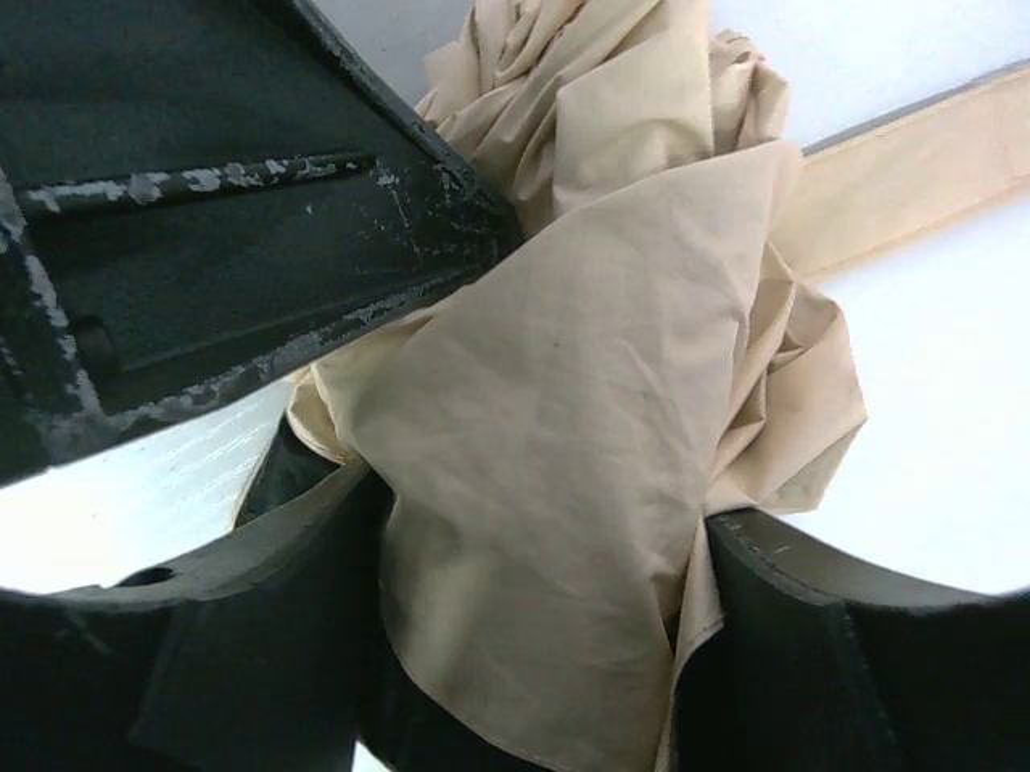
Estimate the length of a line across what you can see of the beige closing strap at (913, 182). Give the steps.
Real size: about 3.1 cm
Opposite edges: (888, 122), (934, 229)
Size in pixels = sqrt((934 - 888)^2 + (229 - 122)^2) = 116 px
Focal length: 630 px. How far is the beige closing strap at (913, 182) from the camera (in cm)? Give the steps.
Distance from the camera = focal length * real size / size in pixels = 630 * 3.1 / 116 = 16.8 cm
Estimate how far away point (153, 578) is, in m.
0.075
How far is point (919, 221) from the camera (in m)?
0.164
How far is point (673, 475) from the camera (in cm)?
10.5
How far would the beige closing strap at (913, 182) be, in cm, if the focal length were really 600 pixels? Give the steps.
Distance from the camera = focal length * real size / size in pixels = 600 * 3.1 / 116 = 16.0 cm
